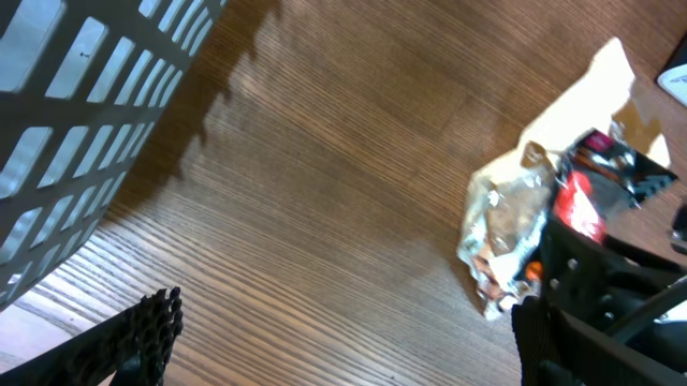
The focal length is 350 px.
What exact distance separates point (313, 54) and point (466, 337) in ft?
0.96

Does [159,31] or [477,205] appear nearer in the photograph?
[159,31]

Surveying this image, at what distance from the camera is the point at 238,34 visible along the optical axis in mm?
261

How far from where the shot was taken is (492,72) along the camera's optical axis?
295mm

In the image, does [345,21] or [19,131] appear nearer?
[19,131]

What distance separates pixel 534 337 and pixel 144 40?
0.17 m

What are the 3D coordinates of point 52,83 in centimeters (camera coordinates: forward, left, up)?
(9.7, 8.2, 3.1)

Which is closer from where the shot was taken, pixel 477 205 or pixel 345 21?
pixel 345 21

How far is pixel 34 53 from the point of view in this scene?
0.09 meters

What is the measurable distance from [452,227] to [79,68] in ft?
0.93

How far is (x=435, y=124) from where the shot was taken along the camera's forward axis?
11.62 inches

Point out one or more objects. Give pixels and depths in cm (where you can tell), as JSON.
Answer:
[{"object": "pack", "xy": [590, 193]}, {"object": "bag", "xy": [499, 241], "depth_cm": 28.7}]

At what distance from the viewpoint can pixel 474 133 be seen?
302 millimetres

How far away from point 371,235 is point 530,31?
0.725 ft

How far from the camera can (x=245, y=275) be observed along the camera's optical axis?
29.2 centimetres

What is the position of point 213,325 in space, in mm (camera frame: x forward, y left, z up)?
(295, 111, -112)

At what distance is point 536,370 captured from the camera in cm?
8.5

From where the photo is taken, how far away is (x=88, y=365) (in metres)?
0.07
